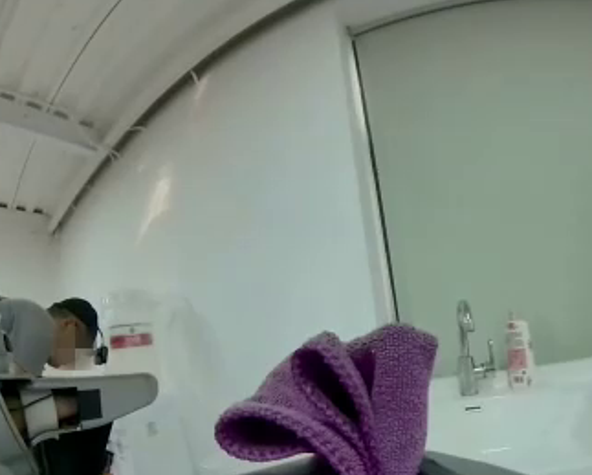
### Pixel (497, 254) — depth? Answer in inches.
30.5 in

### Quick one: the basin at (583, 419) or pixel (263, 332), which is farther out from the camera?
pixel (263, 332)

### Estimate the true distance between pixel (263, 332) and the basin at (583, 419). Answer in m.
1.058 m

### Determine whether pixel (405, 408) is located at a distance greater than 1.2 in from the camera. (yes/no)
yes

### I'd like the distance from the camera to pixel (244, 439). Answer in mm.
88 mm

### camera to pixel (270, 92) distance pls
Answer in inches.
55.4 in

